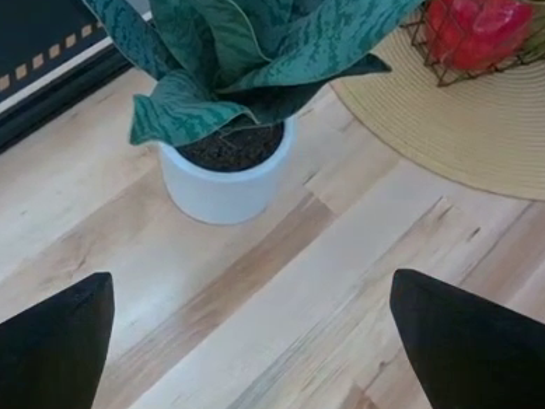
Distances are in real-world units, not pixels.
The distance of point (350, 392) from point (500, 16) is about 32.2 cm.
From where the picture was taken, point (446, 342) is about 8.9 cm away.
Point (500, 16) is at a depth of 39.8 cm.
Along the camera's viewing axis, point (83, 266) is 32.5 cm out.
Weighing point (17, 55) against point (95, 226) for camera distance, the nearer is point (95, 226).
